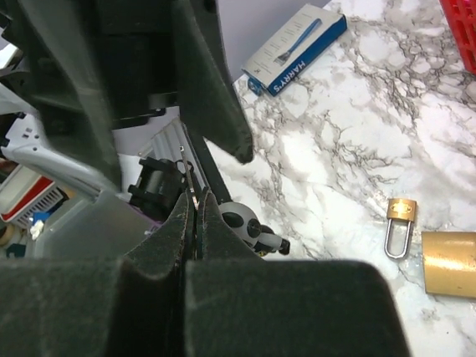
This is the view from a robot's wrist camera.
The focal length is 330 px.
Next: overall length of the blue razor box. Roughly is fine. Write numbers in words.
Twenty-one centimetres
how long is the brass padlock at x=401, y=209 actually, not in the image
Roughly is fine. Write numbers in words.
Seven centimetres
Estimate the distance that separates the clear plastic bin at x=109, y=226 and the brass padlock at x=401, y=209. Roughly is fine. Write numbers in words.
Fifty-nine centimetres
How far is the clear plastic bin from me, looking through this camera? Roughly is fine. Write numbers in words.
Seventy-five centimetres
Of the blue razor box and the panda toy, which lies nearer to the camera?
The panda toy
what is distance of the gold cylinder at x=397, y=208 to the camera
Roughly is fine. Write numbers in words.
Forty centimetres
